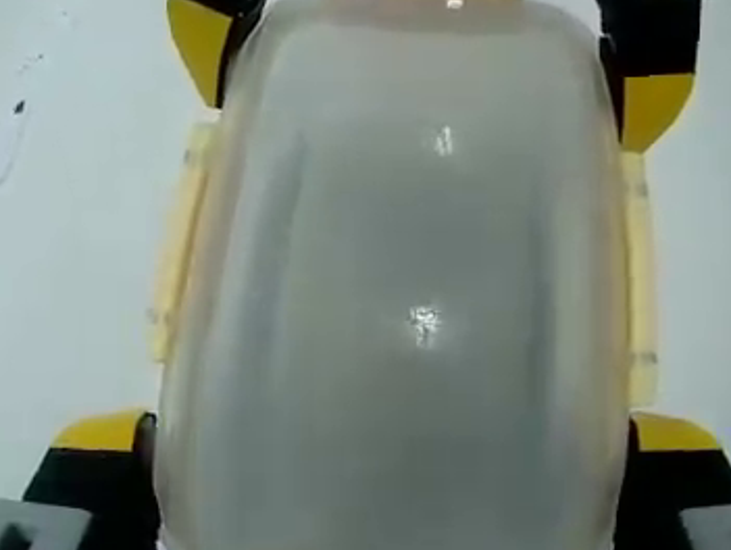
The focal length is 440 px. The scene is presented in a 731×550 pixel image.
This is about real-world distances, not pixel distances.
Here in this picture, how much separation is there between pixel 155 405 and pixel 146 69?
17.5cm

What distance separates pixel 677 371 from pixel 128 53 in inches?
12.89

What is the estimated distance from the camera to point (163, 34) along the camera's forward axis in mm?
212

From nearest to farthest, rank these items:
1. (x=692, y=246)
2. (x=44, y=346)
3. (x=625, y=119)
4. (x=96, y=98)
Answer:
(x=625, y=119) → (x=692, y=246) → (x=44, y=346) → (x=96, y=98)

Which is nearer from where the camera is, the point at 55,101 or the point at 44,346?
the point at 44,346

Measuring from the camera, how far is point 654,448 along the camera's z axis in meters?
0.079

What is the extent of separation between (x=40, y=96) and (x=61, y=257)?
0.126 metres

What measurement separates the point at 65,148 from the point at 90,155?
25mm

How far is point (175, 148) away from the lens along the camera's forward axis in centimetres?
19.0

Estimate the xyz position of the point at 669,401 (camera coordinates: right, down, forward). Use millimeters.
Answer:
(119, 56, 142)

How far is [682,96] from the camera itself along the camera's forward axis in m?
0.083

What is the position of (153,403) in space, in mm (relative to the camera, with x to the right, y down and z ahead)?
(-89, 56, 165)

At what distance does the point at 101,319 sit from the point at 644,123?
0.721 ft

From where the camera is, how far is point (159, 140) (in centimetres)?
19.3

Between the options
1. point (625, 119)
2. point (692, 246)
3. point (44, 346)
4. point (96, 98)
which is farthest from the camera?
point (96, 98)

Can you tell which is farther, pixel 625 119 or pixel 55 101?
pixel 55 101

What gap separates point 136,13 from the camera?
0.724ft

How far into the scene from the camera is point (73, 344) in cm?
17.5

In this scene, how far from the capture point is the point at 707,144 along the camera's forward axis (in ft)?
0.532

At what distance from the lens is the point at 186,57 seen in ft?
0.359

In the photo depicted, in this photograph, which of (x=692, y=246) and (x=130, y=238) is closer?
(x=692, y=246)

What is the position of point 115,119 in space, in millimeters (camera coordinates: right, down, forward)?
(-138, -78, 200)

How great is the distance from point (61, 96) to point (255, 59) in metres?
0.194
